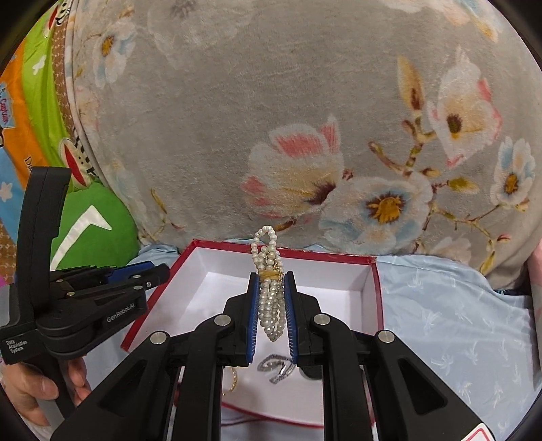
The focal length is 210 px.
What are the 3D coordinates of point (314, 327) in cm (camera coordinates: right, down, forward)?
(1.6, 3.7, 7.1)

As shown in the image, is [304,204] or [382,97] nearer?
[382,97]

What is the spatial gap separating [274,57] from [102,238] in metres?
0.58

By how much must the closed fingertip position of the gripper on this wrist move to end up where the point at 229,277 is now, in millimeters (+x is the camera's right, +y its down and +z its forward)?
(-87, 63, 284)

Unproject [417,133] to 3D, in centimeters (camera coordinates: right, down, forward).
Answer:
(21.2, -13.8, 23.0)

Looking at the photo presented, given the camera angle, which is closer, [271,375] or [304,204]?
[271,375]

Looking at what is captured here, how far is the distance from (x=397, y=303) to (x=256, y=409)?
0.29m

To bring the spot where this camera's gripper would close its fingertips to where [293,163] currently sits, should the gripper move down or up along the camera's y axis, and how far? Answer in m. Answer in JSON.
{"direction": "up", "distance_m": 0.136}

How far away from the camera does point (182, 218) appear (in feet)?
1.49

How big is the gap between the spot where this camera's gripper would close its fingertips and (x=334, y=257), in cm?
21.1

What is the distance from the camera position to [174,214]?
45.0cm

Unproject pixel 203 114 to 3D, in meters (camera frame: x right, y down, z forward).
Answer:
(-0.109, -0.180, 0.285)

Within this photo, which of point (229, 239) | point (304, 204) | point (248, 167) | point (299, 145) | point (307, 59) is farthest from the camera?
point (229, 239)

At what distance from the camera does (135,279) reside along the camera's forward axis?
0.429ft

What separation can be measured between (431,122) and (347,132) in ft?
0.45

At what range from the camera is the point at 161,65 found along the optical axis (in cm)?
23.4

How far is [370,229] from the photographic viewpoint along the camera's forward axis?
36.7 centimetres

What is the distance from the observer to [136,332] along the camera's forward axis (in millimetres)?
233

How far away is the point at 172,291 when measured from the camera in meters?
0.32

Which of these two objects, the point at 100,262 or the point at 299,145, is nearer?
the point at 299,145

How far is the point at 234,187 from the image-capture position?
37.4 cm

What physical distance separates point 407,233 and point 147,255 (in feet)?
2.10

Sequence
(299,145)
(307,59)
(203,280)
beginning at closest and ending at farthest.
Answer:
(307,59) → (299,145) → (203,280)

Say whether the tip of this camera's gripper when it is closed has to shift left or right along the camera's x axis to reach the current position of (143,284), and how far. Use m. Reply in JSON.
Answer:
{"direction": "left", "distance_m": 0.098}

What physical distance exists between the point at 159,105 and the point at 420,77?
0.42 m

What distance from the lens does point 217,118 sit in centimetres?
28.6

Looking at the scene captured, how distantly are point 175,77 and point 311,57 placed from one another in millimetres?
211
